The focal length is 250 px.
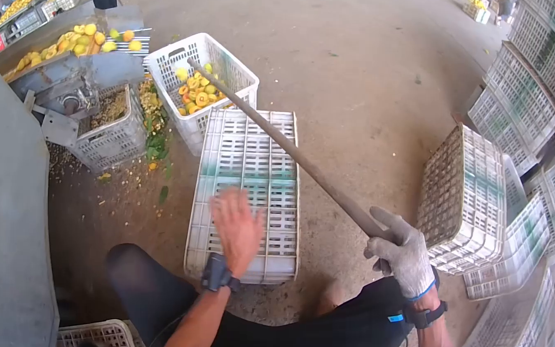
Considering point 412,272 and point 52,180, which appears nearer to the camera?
point 412,272

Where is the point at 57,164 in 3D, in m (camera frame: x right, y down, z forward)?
(-1.140, -0.030, 0.960)

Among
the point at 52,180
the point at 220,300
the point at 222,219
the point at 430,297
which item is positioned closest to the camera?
the point at 430,297

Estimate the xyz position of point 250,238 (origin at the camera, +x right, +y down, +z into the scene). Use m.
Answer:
(-0.051, 0.130, 0.493)

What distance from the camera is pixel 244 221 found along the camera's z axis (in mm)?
495

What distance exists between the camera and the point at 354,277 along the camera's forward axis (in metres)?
0.859

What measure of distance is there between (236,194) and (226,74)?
849 millimetres

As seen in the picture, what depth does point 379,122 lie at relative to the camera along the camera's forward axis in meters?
1.150

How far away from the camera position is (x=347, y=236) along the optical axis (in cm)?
94.0

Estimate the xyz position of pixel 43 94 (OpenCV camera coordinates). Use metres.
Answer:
(-0.810, -0.272, 0.570)

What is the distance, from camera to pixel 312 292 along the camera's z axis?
75.4cm

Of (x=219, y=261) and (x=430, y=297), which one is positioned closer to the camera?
(x=430, y=297)

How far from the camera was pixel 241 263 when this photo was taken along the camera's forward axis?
0.478 meters

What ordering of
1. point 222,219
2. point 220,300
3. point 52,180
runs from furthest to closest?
point 52,180, point 222,219, point 220,300

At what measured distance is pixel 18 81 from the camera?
0.486m

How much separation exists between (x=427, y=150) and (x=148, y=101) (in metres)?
1.451

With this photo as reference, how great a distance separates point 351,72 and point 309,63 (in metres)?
0.253

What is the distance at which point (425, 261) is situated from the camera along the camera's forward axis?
0.328 meters

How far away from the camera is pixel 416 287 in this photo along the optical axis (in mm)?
313

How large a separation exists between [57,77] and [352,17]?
2122 mm

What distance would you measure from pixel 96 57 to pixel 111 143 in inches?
15.65

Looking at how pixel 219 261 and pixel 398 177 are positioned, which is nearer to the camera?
pixel 219 261

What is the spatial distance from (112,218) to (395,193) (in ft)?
3.932
